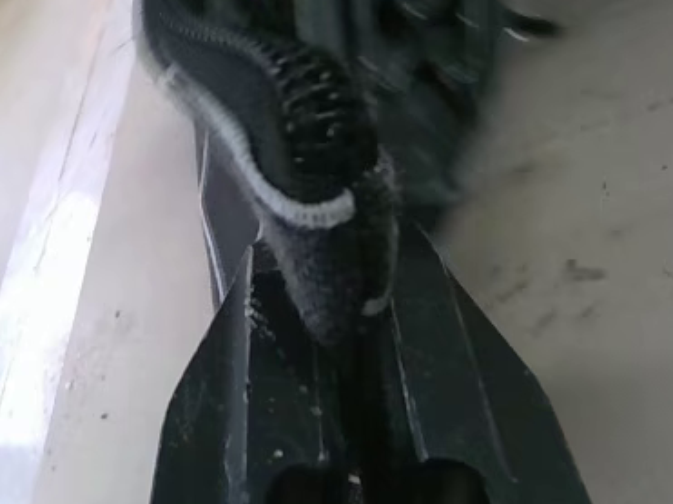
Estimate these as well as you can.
> Where along the depth axis is the spot at <604, 91>, counting from the camera? Measure in cm.
The camera is 15.2 centimeters from the spot at <604, 91>.
> Distance of the spot at <619, 158> from the lens? Measure in cm.
About 14.4 centimeters.
> How much depth separates the spot at <643, 278> from the spot at <55, 57>? Measure in cm.
About 20.4 centimeters.
> What depth does the camera see the spot at <332, 229> at? Measure in cm.
6.2 centimeters from the camera.
> What is the Euclidean distance between the spot at <643, 278> and the spot at <604, 91>? Measure in cm.
Straight line: 4.3 centimeters.
